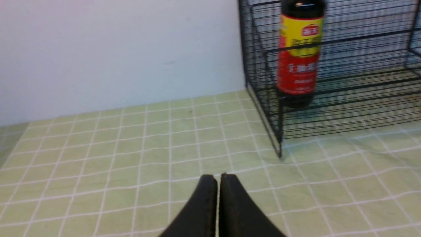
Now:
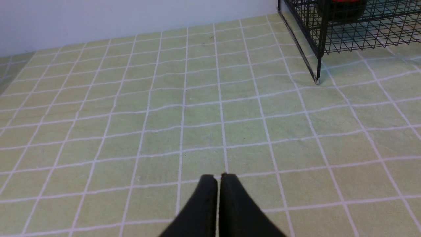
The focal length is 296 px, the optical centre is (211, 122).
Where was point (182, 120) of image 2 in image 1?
[169, 195]
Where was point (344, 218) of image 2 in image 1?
out of view
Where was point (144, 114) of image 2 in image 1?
[135, 189]
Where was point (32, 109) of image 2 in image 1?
[31, 184]
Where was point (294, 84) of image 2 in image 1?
[262, 161]
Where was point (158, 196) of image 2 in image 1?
out of view
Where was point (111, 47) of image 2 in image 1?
[102, 120]
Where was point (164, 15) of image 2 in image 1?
[150, 91]
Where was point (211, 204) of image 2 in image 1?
on the gripper
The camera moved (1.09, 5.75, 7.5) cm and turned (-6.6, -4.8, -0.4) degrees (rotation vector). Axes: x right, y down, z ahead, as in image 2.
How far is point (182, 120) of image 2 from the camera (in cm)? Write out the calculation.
In image 1: (169, 195)
Lens distortion: small
Without the rotation = (169, 195) rotated by (6.6, 4.8, 0.4) degrees = (194, 159)
Shift in y = 159 - 120 = 39 px
Pixels from centre = 159 - 122 = 37 px
Depth = (focal length · move down - pixels from centre · move ahead) / shift = (296 · 5.75 - 37 · 7.5) / 39 = (1702 - 277.5) / 39 = 1424.5 / 39 = 36.5 cm
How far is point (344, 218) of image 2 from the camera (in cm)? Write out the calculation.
In image 1: out of view, so can't triangulate
Depth ≈ 24.5 cm
